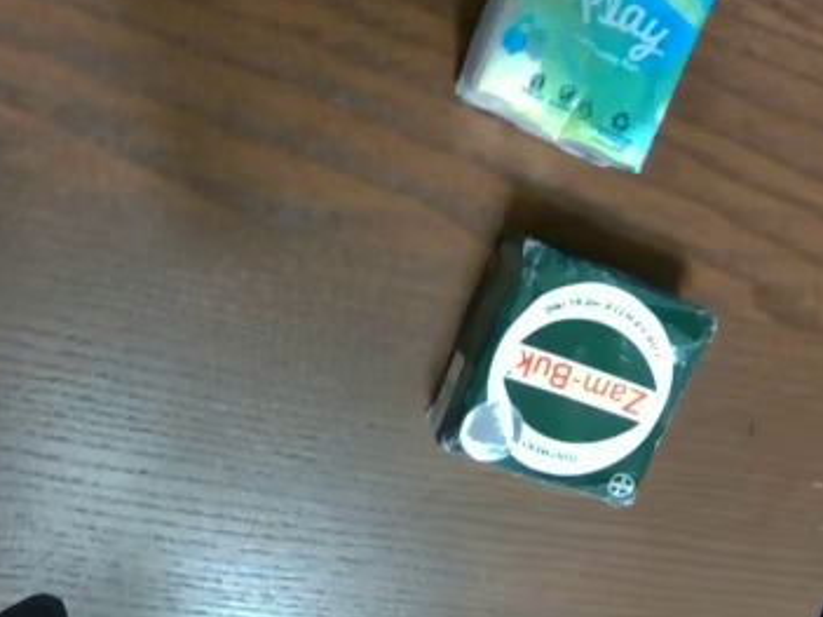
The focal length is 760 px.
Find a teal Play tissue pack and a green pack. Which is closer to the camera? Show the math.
Teal Play tissue pack: pixel (594, 19), depth ≈ 18.1 cm
Green pack: pixel (582, 343), depth ≈ 20.6 cm
Depths: 18.1 < 20.6
Closer: teal Play tissue pack
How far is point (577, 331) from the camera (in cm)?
20.5
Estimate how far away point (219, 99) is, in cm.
19.6
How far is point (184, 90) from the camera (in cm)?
19.4
